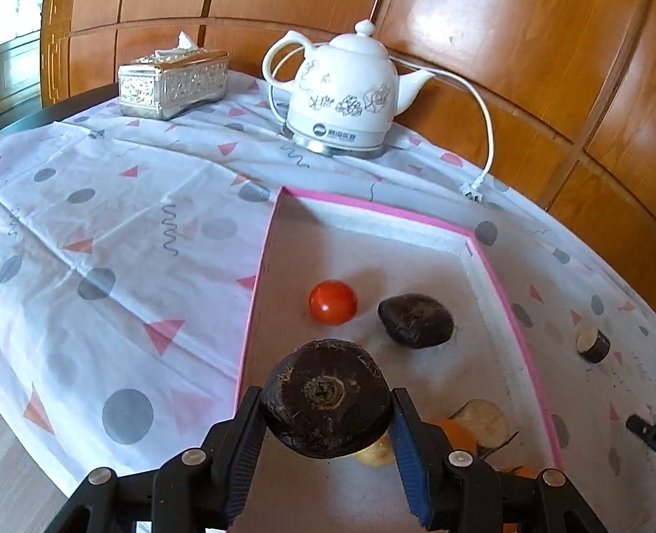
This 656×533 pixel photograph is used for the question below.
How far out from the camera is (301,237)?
0.264 m

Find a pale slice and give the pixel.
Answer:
(485,420)

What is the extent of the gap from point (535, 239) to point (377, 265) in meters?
0.256

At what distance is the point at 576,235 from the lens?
45.6 cm

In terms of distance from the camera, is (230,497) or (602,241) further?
(602,241)

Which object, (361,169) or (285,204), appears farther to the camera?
(361,169)

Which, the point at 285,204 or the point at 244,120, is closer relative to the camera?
the point at 285,204

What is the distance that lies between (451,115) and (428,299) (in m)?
0.400

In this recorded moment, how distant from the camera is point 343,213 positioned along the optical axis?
11.15 inches

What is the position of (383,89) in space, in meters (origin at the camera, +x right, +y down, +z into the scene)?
(0.071, -0.231, 0.373)

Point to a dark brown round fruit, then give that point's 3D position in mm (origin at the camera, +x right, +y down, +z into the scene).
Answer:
(326, 399), at (0, 42, 98)

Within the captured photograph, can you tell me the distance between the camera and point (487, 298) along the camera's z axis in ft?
0.829

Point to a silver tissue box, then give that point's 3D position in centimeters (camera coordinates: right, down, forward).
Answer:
[172,81], at (-23.0, -28.8, 39.7)

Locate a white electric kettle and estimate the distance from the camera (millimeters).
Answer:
(347, 94), 367 millimeters

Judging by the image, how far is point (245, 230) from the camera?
0.868ft

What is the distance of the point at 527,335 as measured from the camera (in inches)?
10.08

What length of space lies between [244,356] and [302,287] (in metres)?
0.087

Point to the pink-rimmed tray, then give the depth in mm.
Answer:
[371, 208], 285 mm

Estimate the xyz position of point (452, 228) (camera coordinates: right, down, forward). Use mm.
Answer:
(119, -39, 296)

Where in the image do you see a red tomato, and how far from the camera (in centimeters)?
(332,302), 19.4 centimeters

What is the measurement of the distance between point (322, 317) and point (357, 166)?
0.261 m

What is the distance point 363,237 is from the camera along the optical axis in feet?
0.941

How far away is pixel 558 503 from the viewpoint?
4.6 cm
